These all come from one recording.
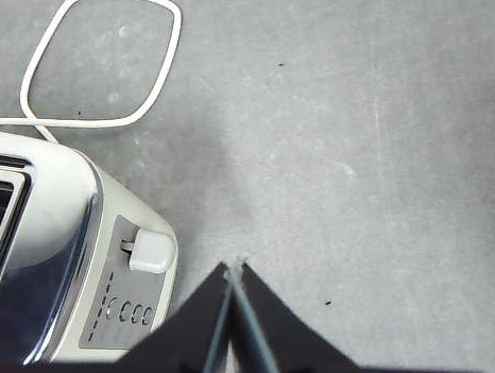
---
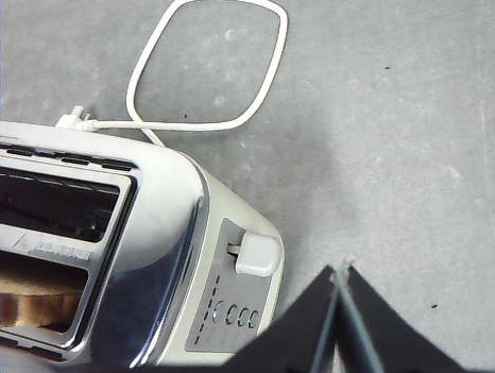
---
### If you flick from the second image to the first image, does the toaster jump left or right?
left

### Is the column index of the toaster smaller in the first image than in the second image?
yes

